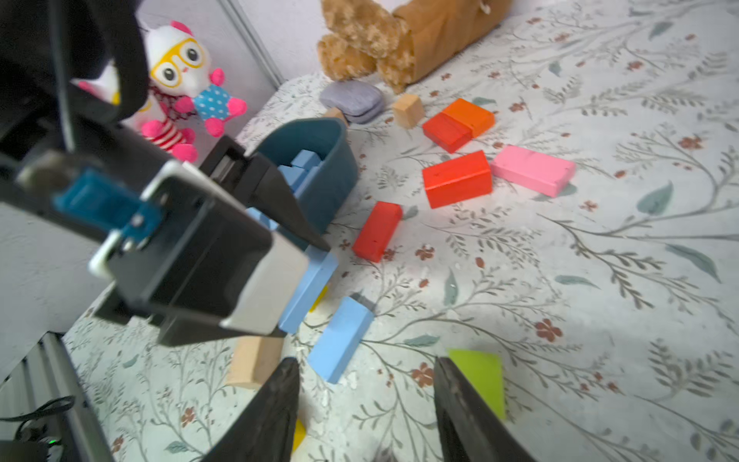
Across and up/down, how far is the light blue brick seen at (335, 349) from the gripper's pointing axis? left: 2.7 cm and down: 8.9 cm
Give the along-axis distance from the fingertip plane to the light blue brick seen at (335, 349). 8.4 cm
